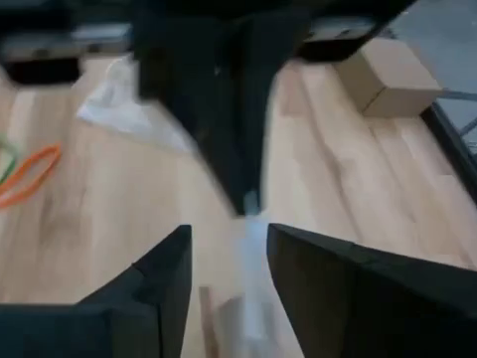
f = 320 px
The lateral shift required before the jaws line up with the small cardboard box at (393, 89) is 23.8 cm right.
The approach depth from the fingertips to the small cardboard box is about 33.0 cm.
